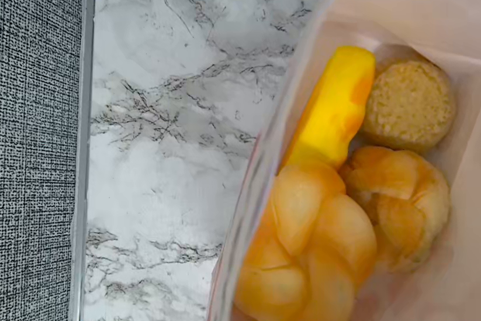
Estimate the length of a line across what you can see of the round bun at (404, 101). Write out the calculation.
Actual span ≈ 4.5 cm
Edges: (370, 93), (455, 114)
Apparent span = sqrt((455 - 370)^2 + (114 - 93)^2) = 88 px
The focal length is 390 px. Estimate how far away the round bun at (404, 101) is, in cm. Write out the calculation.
Depth = focal length * actual span / apparent span = 390 * 4.5 / 88 = 19.9 cm
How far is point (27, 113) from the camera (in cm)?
42.2
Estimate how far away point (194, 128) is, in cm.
36.0
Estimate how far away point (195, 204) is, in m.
0.362
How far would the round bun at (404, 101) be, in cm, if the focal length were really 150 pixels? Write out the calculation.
Depth = focal length * actual span / apparent span = 150 * 4.5 / 88 = 7.7 cm
